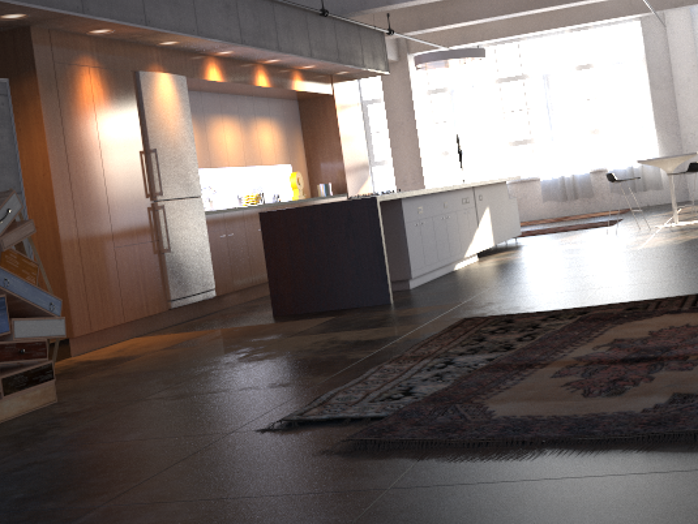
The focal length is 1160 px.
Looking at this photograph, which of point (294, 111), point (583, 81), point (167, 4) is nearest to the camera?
point (167, 4)

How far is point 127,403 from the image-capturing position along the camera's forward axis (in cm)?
664

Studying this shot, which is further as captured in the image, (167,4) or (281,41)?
(281,41)

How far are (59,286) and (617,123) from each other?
610 inches

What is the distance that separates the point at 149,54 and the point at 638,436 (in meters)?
8.23

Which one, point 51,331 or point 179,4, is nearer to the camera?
point 51,331

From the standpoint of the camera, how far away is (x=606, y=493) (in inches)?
136

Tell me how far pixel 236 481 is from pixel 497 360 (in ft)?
6.77

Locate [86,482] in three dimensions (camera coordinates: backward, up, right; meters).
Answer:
(-4.69, -0.87, -1.03)

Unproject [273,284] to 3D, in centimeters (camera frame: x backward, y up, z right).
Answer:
(-1059, -20, -68)

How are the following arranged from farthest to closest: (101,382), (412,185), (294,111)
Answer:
(412,185)
(294,111)
(101,382)

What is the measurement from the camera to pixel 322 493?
13.0ft

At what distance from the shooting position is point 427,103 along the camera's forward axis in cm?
2415

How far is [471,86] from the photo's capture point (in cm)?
2370

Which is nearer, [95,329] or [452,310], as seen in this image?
[452,310]

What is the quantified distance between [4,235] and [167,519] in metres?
3.32

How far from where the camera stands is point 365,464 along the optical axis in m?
4.28

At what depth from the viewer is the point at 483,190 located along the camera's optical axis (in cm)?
1464

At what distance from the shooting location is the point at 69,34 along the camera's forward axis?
32.7ft

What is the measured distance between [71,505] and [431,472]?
1.35 meters

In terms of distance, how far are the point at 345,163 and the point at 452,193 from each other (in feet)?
10.8

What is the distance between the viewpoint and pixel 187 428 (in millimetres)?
5574

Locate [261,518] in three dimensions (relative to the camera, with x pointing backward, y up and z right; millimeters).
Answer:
(-3763, -818, -276)
